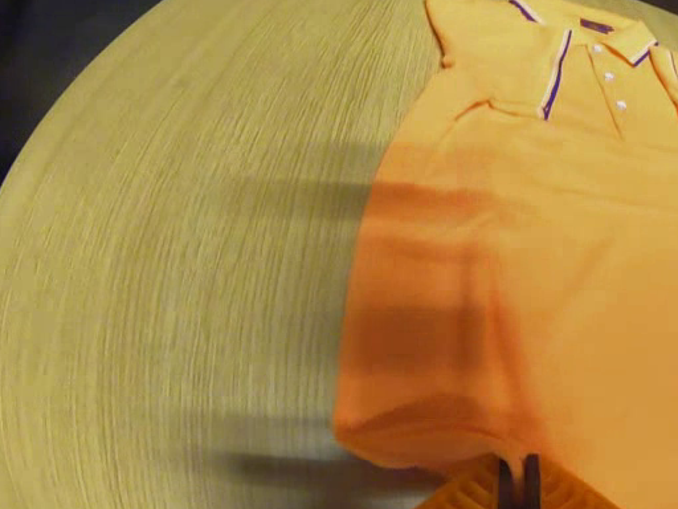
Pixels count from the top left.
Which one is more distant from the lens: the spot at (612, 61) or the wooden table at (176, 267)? The spot at (612, 61).
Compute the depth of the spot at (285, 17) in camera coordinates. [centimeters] 36.1 cm.
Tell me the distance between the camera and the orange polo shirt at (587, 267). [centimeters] 21.0 cm.
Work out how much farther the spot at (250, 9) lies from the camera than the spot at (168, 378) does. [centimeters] 17.7 cm.
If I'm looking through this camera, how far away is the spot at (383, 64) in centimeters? 30.8 cm.
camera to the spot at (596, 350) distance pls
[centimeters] 18.7 cm.
